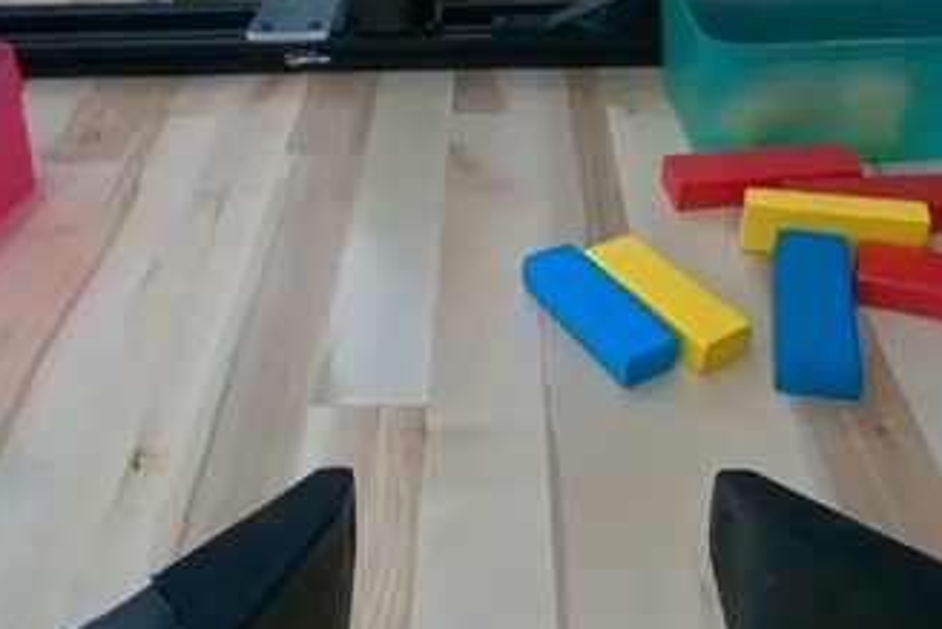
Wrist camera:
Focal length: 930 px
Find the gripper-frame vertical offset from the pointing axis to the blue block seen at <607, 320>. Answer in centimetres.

5.3 centimeters down

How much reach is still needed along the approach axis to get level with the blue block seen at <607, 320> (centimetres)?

roughly 24.7 centimeters

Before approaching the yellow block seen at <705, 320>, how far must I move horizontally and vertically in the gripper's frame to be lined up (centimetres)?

8.5 centimeters right and 5.3 centimeters down

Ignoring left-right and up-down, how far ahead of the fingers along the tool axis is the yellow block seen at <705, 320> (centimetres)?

roughly 24.4 centimeters

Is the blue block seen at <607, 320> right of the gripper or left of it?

right

